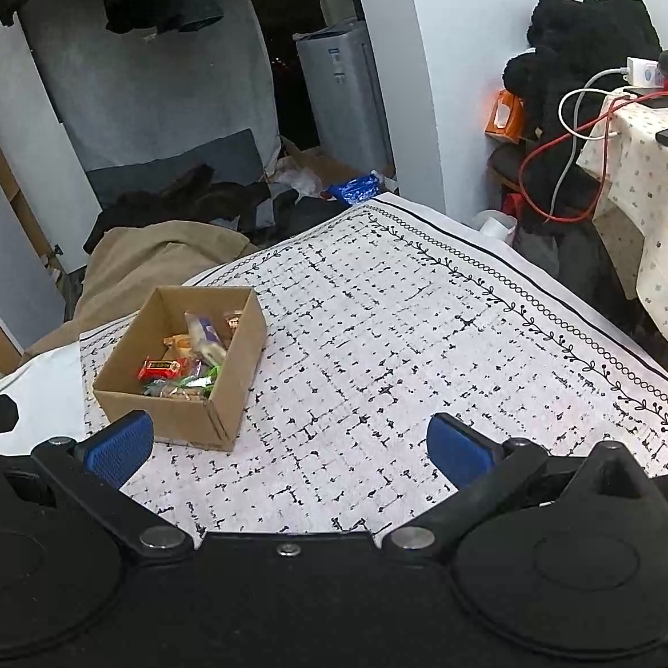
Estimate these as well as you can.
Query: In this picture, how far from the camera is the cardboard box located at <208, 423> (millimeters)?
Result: 433
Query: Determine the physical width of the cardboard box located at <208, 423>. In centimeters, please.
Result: 17.8
